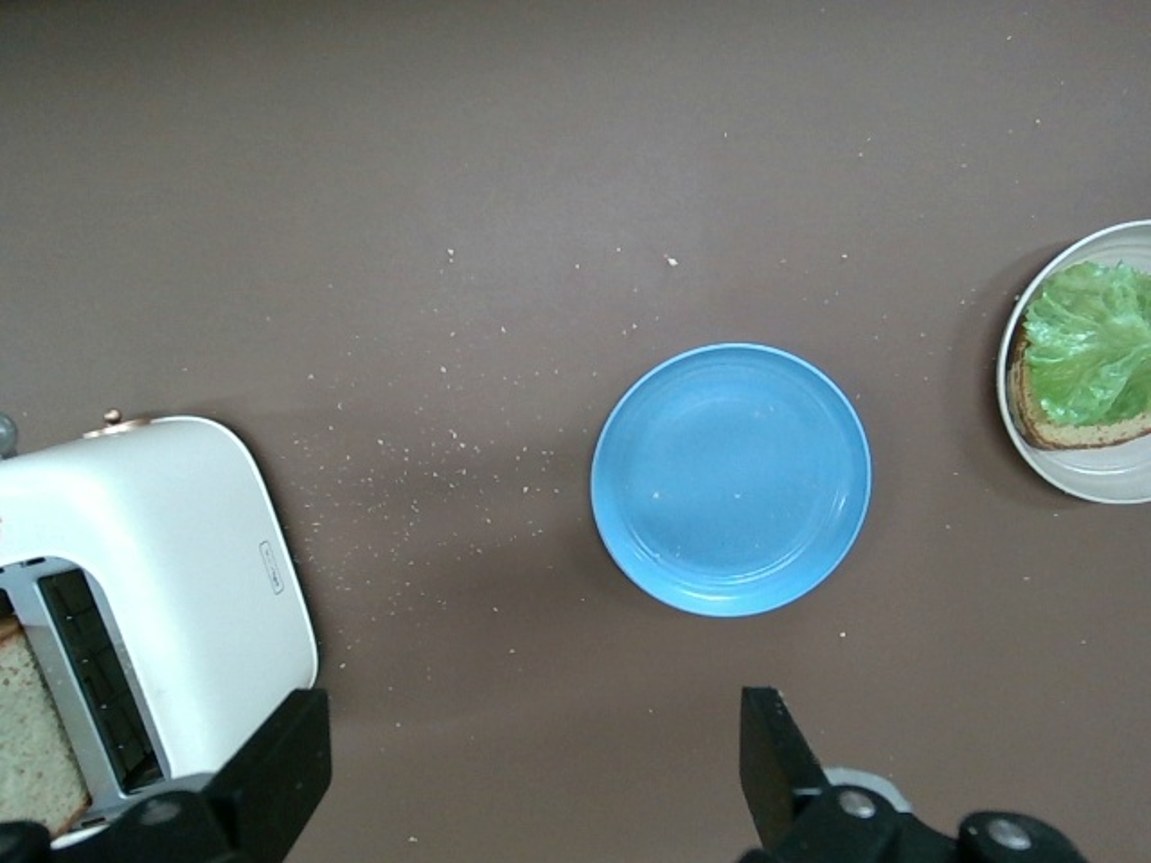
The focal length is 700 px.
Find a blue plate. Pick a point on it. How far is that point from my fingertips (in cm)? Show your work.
Where the fingertips would meet: pixel (537, 702), depth ≈ 16.4 cm
Blue plate: pixel (732, 459), depth ≈ 50.6 cm
Forward = object depth - fingertip depth = 50.6 - 16.4 = 34.2 cm
Right of the fingertips ≈ 12.0 cm
Down from the fingertips ≈ -4.8 cm
Distance = √(forward² + right² + down²) = √(34.2² + 12.0² + (-4.8)²) = 36.6 cm
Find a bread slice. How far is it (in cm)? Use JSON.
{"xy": [42, 782], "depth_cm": 35.4}
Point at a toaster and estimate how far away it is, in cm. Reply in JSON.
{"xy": [150, 583], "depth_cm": 36.0}
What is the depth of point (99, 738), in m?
0.37
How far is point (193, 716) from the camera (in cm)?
37.0
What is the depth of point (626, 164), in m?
0.48
